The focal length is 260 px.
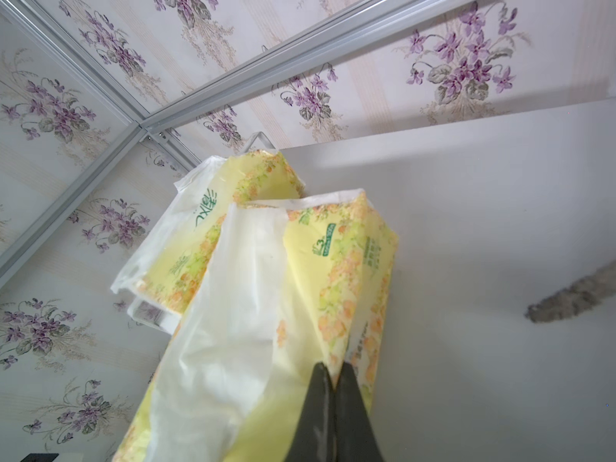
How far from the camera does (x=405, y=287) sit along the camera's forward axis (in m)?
0.133

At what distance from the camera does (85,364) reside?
0.602m

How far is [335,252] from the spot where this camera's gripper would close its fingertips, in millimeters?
43

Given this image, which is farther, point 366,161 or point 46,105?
point 46,105

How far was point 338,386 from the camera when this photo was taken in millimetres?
81

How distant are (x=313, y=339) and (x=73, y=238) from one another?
2.233 feet

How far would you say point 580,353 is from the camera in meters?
0.085

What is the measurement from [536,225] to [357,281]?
0.093 metres

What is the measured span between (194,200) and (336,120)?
303mm

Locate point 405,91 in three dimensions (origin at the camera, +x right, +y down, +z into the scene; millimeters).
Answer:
(133, -175, 338)

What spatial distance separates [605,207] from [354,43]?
0.851ft

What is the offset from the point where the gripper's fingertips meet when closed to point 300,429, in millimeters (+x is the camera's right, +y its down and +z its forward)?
(-10, -3, -28)

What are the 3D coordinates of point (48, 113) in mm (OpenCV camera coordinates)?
(-492, -209, 534)

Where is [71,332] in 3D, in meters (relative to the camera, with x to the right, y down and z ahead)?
(-0.490, 0.198, 0.583)

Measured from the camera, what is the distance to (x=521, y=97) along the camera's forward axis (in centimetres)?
28.3

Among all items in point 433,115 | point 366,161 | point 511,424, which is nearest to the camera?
point 511,424

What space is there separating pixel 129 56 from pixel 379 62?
46.9 centimetres

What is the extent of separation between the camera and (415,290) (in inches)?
5.08

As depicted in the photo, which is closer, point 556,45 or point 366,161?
point 366,161

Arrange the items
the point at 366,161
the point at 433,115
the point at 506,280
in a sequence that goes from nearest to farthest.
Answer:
1. the point at 506,280
2. the point at 366,161
3. the point at 433,115

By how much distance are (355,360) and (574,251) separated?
102mm

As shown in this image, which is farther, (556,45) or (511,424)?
(556,45)

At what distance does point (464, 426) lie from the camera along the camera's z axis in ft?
0.302

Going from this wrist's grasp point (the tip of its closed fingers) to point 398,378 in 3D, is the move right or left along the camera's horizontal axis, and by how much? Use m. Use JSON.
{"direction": "right", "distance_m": 0.032}

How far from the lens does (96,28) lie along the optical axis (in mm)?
483

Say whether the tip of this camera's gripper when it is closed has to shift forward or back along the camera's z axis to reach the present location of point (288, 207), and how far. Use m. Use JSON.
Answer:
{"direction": "forward", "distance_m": 0.047}

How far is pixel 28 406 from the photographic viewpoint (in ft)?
1.778
